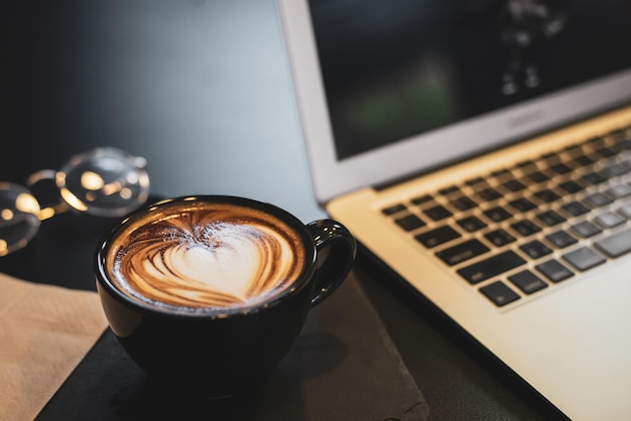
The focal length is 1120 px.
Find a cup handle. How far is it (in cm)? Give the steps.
Position in the image: (331, 256)
Endpoints: (323, 300), (334, 221)
Size in pixels = sqrt((334 - 323)^2 + (300 - 221)^2) = 80 px
True size ≈ 3.9 cm
Depth = focal length * true size / size in pixels = 1120 * 3.9 / 80 = 54.6 cm
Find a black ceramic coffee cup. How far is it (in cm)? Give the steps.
Position in the image: (216, 286)
Endpoints: (103, 306), (353, 260)
Size in pixels = sqrt((353 - 103)^2 + (306 - 260)^2) = 254 px
True size ≈ 11.5 cm
Depth = focal length * true size / size in pixels = 1120 * 11.5 / 254 = 50.7 cm
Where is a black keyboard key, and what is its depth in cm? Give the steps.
Position in the image: (491, 267)
Endpoints: (462, 276), (520, 257)
Size in pixels = sqrt((520 - 462)^2 + (276 - 257)^2) = 61 px
True size ≈ 3.4 cm
Depth = focal length * true size / size in pixels = 1120 * 3.4 / 61 = 62.4 cm
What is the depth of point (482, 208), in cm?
67.3
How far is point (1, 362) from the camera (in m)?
0.543
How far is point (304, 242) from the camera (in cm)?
52.2
